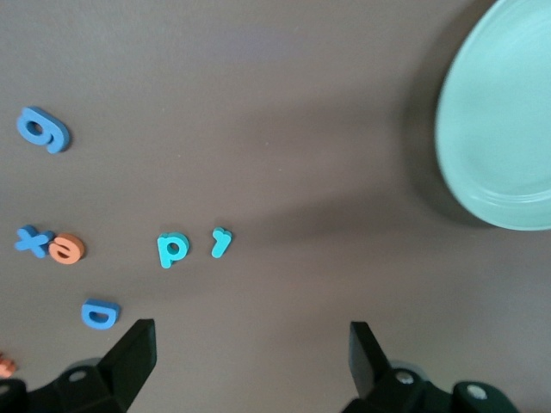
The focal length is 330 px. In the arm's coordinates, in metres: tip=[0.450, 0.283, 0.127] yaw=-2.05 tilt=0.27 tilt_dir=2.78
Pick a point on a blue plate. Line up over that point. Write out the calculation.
Blue plate: pixel (494, 103)
Going straight down, the gripper lands at: (258, 218)
Error right in the image ≈ 0.185 m
Error up in the image ≈ 0.095 m
Image right, in the arm's axes = (cos(yaw), sin(yaw)) = (cos(-2.05), sin(-2.05)) = (-0.461, -0.887)
Image up, in the arm's axes = (-sin(yaw), cos(yaw)) = (0.887, -0.461)
Move = error right × image right + error up × image up = 0.185 × (-0.461, -0.887) + 0.095 × (0.887, -0.461) = (-0.001, -0.208) m
New position = tip + move = (0.450, 0.283) + (-0.001, -0.208) = (0.449, 0.075) m
Length of the move = √((-0.001)² + (-0.208)²) = 0.208 m
Lined up already (within 0.02 m)? 0.208 ≥ 0.02, so no
